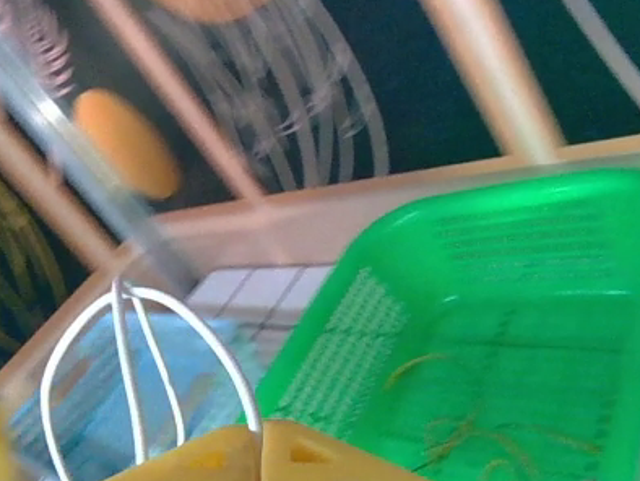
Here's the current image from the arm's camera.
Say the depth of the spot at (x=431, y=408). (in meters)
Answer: 0.521 m.
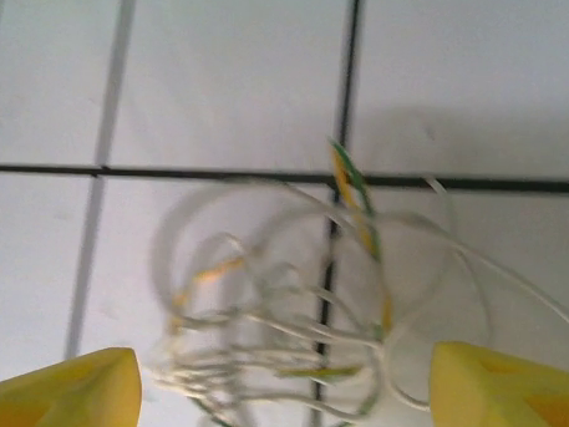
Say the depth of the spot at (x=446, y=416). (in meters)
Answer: 0.089 m.
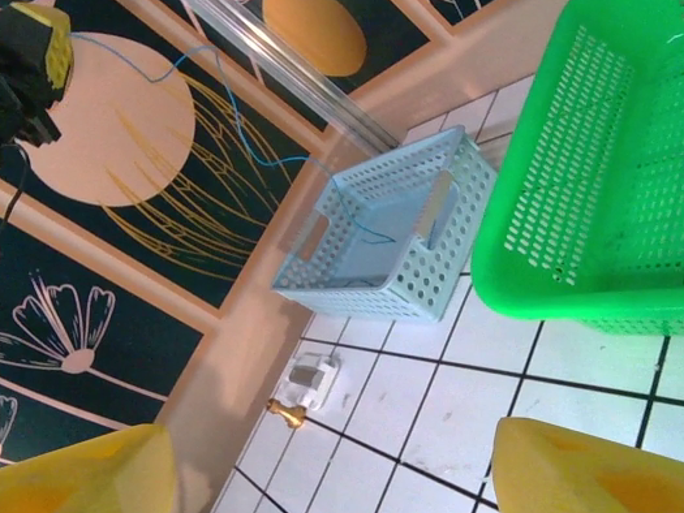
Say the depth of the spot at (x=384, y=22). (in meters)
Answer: 0.700 m.
